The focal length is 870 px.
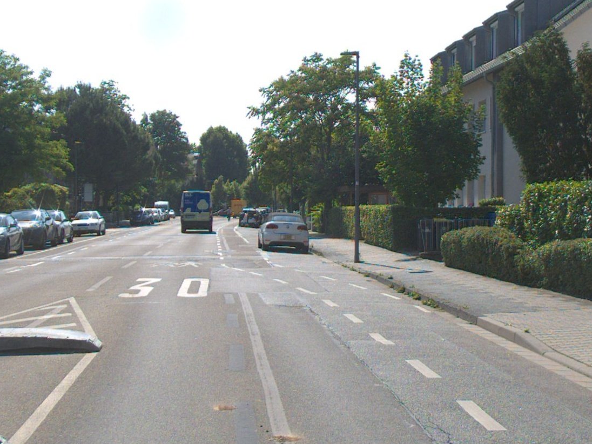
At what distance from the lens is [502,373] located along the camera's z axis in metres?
8.78

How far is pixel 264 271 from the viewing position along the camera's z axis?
909 inches

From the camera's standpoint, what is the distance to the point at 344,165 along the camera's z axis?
159ft

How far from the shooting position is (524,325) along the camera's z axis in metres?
11.8

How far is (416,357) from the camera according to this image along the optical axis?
962cm

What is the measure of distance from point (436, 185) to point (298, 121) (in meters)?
25.6

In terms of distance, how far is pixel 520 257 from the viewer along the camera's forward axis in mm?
17176

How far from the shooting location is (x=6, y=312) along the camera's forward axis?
14.3m

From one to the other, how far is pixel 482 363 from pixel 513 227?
1176 cm

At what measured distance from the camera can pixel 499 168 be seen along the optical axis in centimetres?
3394

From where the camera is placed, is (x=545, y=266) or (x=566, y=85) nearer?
(x=545, y=266)

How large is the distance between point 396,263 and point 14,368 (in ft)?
58.5

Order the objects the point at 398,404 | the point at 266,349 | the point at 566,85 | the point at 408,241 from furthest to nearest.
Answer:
the point at 408,241 > the point at 566,85 > the point at 266,349 > the point at 398,404

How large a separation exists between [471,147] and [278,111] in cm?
2132

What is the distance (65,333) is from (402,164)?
20132 millimetres

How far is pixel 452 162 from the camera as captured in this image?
30414 mm

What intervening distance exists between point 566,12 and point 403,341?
81.5ft

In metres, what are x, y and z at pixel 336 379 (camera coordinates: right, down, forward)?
(0.39, 1.45, 8.41)

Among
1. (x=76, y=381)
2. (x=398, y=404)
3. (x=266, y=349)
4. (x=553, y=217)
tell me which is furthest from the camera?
(x=553, y=217)

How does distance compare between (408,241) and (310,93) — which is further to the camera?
(310,93)

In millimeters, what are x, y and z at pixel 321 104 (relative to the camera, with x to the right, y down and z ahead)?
(1461, -6459, 50255)

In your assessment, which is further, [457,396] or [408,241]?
[408,241]

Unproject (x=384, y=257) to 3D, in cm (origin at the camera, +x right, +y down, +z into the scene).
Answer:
(291, 112, 2839)
